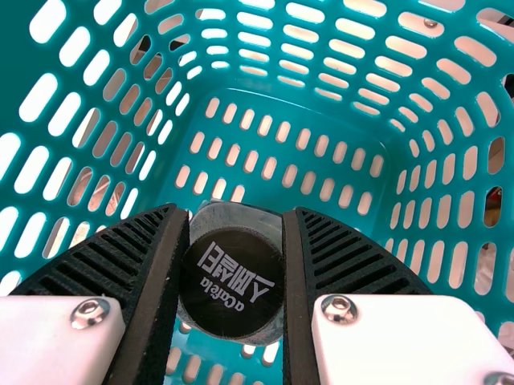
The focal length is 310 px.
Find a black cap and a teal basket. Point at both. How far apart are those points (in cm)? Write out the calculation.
Black cap: at (230, 289), depth: about 10.7 cm
Teal basket: at (359, 111), depth: about 27.2 cm
Offset across the image: about 14.1 cm
Depth offset = 27.2 - 10.7 = 16.5 cm
Total distance = sqrt(offset across the image^2 + depth offset^2) = sqrt(14.1^2 + 16.5^2) = 21.7 cm
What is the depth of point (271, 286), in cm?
10.6
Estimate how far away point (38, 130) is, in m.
0.154
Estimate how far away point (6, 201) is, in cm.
15.1
